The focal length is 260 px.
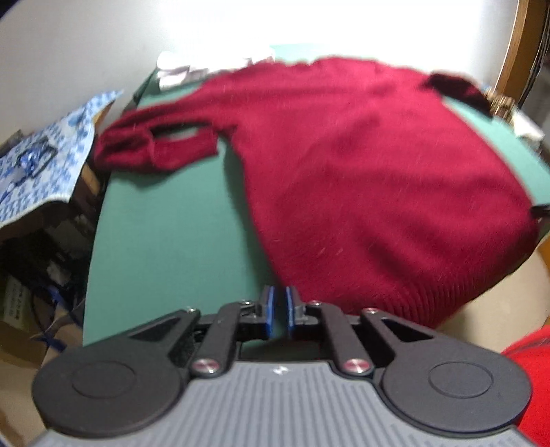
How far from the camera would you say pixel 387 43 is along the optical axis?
0.713 m

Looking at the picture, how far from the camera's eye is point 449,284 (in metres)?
0.184

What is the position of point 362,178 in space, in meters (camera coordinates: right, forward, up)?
(0.085, 0.259, 0.053)

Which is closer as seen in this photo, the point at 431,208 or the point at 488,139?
the point at 431,208

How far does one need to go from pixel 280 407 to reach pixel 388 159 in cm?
29.5

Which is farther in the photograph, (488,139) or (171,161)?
(488,139)

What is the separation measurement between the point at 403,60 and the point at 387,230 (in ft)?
2.206

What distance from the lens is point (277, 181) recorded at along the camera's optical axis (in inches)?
10.22

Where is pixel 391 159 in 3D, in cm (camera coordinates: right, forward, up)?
(13.1, 28.2, 8.4)

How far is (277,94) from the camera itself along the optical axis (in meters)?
0.390

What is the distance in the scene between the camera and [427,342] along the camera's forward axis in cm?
6.6

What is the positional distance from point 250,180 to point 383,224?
0.139 meters

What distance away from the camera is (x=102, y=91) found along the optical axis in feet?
1.938

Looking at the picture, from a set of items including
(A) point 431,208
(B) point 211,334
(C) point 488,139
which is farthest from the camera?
(C) point 488,139

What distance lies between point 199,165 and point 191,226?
0.316 ft

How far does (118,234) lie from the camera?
241mm

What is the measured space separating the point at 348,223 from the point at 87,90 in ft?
2.955

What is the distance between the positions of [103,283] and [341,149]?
300 millimetres

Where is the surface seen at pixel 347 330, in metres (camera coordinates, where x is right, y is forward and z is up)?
(0.022, 0.082, -0.035)

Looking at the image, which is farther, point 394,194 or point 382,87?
point 382,87

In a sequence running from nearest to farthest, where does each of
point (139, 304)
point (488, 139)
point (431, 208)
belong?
point (139, 304)
point (431, 208)
point (488, 139)

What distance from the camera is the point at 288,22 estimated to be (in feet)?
2.010

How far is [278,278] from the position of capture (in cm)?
20.3
